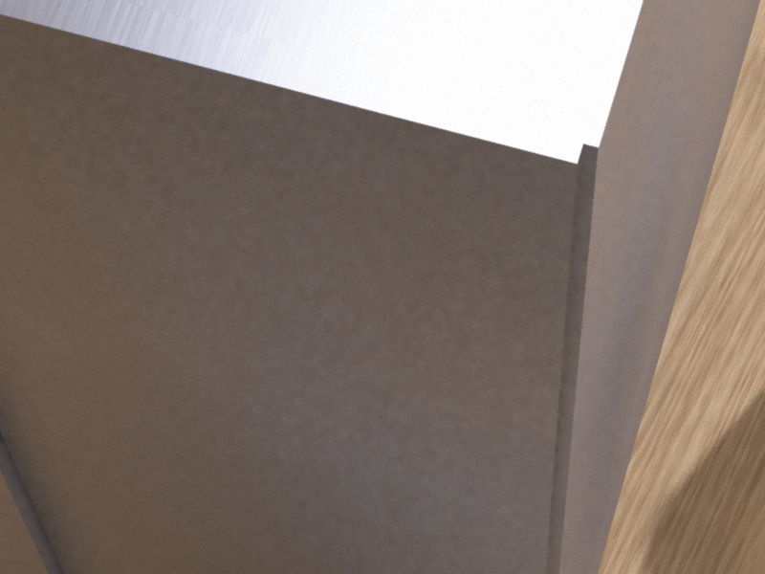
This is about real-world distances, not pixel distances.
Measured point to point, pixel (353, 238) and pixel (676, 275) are 520 mm apart.
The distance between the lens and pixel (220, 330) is 791 mm.
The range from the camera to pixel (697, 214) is 1254 mm.
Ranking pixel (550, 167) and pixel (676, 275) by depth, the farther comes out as pixel (676, 275).
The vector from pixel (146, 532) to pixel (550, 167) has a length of 406 mm.
